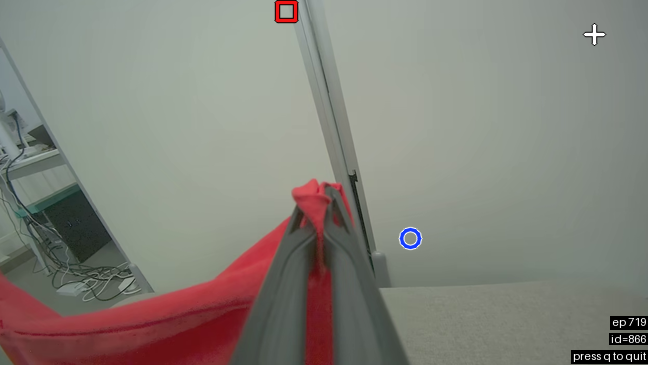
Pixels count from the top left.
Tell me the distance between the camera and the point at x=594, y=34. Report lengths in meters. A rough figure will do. 0.42m or so.
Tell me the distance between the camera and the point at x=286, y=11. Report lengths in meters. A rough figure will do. I'd say 0.55m.
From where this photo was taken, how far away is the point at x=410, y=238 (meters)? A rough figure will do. It's 0.70m away.
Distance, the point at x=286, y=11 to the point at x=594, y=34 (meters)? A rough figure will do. Around 0.59m, point to point.
